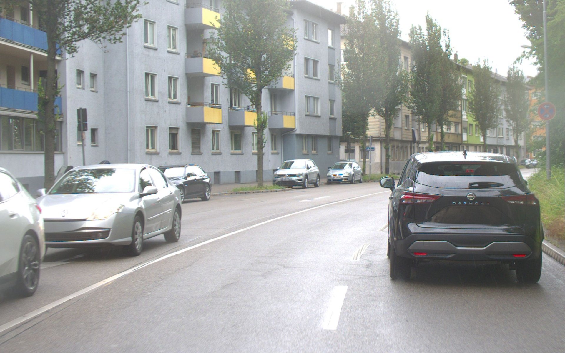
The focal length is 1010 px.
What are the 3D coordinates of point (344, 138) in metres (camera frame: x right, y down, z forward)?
(4.97, -2.70, 78.95)

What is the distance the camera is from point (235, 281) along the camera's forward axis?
12.8m

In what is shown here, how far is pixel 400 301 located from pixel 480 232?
120cm

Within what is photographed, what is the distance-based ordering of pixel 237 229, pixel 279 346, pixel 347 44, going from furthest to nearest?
pixel 347 44
pixel 237 229
pixel 279 346

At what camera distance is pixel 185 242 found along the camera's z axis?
1833cm

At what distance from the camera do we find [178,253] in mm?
16847

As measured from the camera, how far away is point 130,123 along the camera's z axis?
166 ft

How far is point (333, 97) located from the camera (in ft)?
248

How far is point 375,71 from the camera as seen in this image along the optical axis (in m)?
70.4

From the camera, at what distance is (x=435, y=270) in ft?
37.4

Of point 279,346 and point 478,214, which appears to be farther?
point 478,214

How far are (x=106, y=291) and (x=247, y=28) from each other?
4018 cm

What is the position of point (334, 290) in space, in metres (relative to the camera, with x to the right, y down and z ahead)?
(0.64, 1.39, 12.02)

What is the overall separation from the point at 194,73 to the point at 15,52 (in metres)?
16.1

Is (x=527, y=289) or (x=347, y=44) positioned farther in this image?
(x=347, y=44)

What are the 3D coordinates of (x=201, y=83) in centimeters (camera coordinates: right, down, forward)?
(-462, -514, 5849)

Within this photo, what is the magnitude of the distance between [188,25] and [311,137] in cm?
1912

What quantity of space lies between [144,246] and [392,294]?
17.4 feet

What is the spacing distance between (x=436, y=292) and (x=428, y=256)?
409 mm

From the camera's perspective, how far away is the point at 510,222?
11.2m

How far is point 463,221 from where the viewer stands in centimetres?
1124

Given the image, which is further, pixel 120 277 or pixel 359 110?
pixel 359 110

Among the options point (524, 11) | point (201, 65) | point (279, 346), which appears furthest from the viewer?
point (524, 11)
